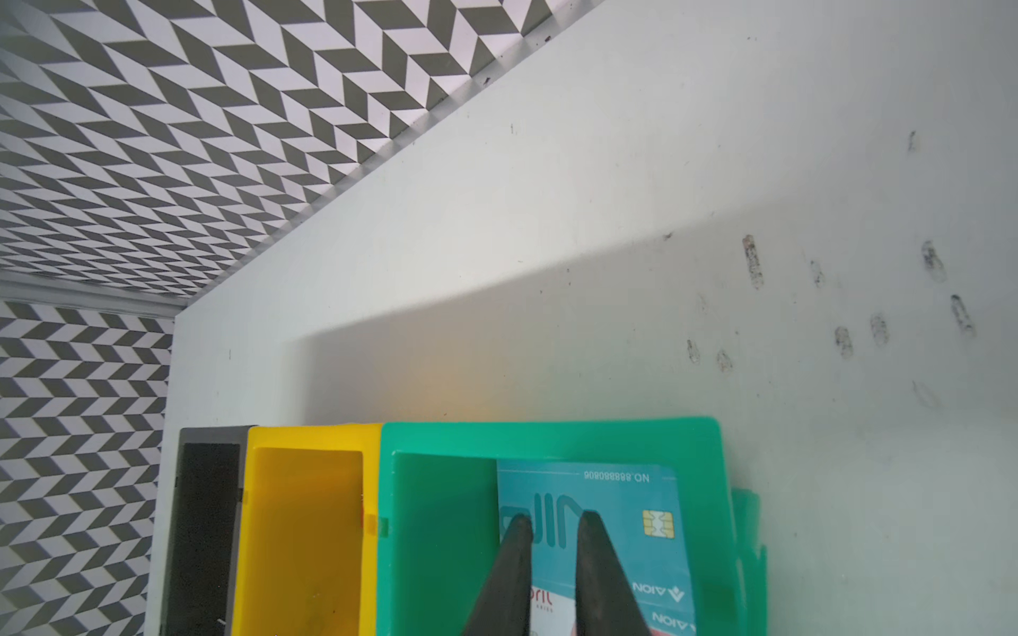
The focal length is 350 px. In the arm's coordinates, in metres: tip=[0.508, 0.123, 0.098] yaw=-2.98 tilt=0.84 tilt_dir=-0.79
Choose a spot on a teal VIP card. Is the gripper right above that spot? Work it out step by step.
Teal VIP card: at (546, 491)
Spot straight below the gripper: (612, 489)
Error right in the image ≈ -0.030 m
Error up in the image ≈ -0.004 m
Image right, in the arm's axes = (cos(yaw), sin(yaw)) = (cos(-2.98), sin(-2.98)) = (-0.987, -0.161)
Image up, in the arm's axes = (-sin(yaw), cos(yaw)) = (0.161, -0.987)
Move = error right × image right + error up × image up = -0.030 × (-0.987, -0.161) + (-0.004) × (0.161, -0.987) = (0.029, 0.009) m
New position = tip + move = (0.508, 0.123) + (0.029, 0.009) = (0.537, 0.132) m
Length of the move = √(0.029² + 0.009²) = 0.030 m
Lined up (within 0.02 m)? 0.030 ≥ 0.02, so no
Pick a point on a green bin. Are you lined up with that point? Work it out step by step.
Green bin: at (436, 469)
Spot straight below the gripper: (612, 489)
Error right in the image ≈ -0.057 m
Error up in the image ≈ 0.007 m
Image right, in the arm's axes = (cos(yaw), sin(yaw)) = (cos(-2.98), sin(-2.98)) = (-0.987, -0.161)
Image up, in the arm's axes = (-sin(yaw), cos(yaw)) = (0.161, -0.987)
Move = error right × image right + error up × image up = -0.057 × (-0.987, -0.161) + 0.007 × (0.161, -0.987) = (0.057, 0.002) m
New position = tip + move = (0.508, 0.123) + (0.057, 0.002) = (0.565, 0.125) m
Length of the move = √(0.057² + 0.002²) = 0.057 m
Lined up (within 0.02 m)? 0.057 ≥ 0.02, so no
